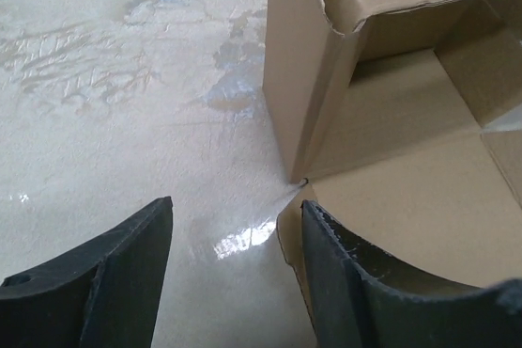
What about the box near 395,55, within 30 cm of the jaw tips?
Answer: yes
